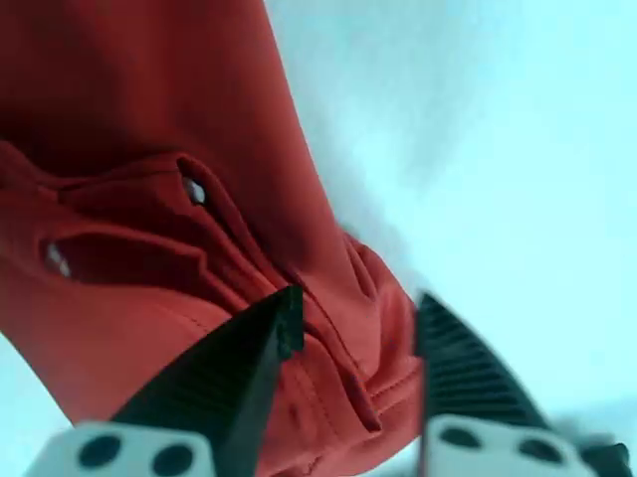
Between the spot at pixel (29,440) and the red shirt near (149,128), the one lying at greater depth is the spot at pixel (29,440).
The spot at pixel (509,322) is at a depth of 6.5 inches.
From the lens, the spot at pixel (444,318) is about 4.5 inches away.
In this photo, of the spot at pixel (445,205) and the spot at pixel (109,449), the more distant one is the spot at pixel (445,205).
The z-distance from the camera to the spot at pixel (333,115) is 5.3 inches.
